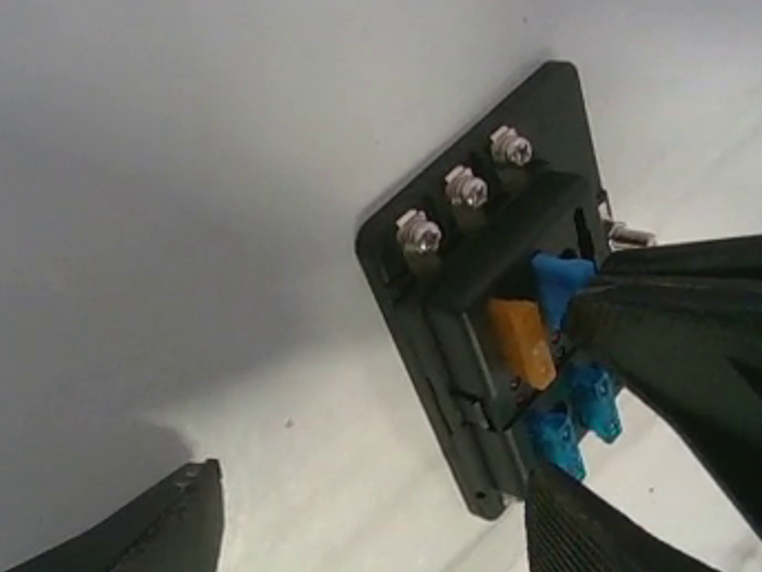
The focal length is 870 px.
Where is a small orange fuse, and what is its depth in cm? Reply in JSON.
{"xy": [517, 324], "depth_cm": 16.2}
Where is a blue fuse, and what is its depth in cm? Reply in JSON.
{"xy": [552, 429], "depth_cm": 17.9}
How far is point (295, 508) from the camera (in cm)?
17.1
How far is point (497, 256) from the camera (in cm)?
16.7
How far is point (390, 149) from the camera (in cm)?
16.5
